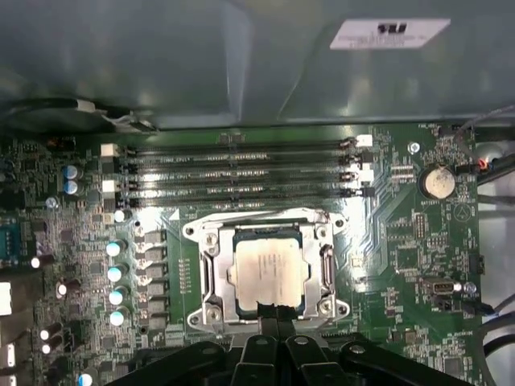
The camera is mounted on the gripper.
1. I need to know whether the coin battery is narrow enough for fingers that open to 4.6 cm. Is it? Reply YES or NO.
YES
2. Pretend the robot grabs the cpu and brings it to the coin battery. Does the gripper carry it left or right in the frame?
right
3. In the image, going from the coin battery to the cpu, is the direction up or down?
down
